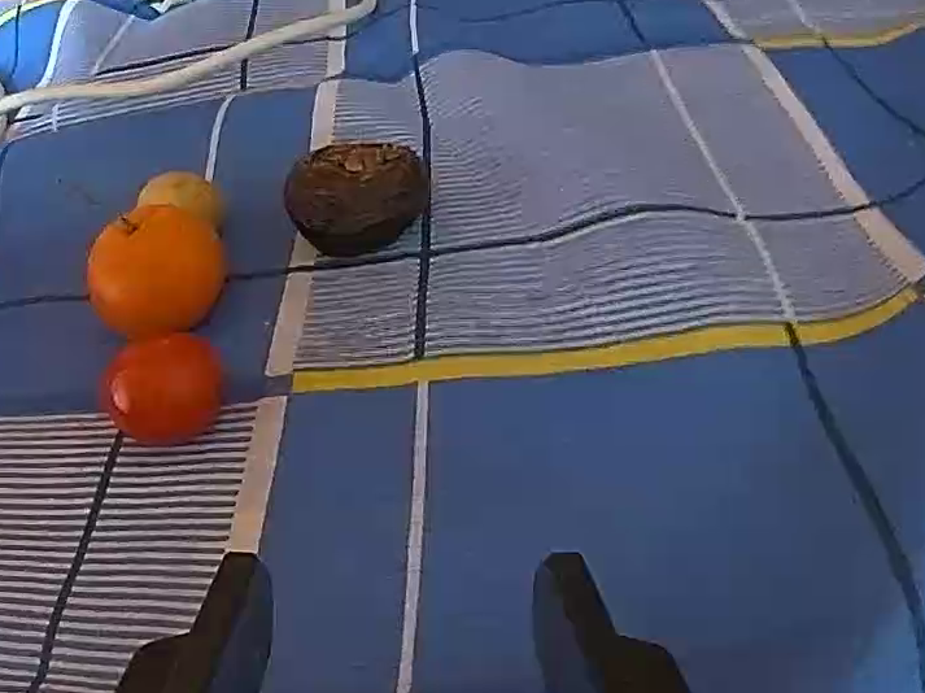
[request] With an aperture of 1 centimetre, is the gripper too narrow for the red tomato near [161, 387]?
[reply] yes
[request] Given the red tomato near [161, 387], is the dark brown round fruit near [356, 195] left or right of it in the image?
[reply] right
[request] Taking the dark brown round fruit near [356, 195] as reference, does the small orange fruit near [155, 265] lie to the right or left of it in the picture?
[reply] left
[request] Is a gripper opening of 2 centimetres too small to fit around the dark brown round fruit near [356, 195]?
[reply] yes
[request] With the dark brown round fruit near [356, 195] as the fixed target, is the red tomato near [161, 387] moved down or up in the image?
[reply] up
